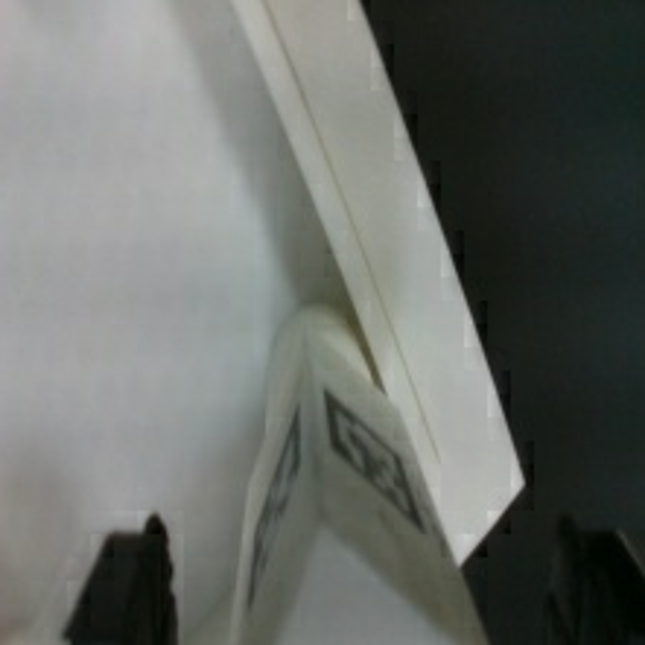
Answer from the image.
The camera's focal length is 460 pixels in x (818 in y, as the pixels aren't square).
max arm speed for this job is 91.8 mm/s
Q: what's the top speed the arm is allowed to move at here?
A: the arm's top speed is 91.8 mm/s.
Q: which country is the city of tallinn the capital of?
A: estonia
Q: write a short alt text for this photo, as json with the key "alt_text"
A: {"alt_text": "blurry wrist-camera view of a pale piece with black square markers beside a long white edge, with a dark area on the right"}
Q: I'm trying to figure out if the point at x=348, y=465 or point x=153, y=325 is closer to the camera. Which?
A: the point at x=348, y=465
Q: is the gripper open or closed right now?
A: open, fingers apart
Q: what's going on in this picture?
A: a blurry close-up from a gripper camera shows a pale object with black patterned markers next to a long white bar or edge, with dark finger tips at the bottom corners and a dark area on the right.
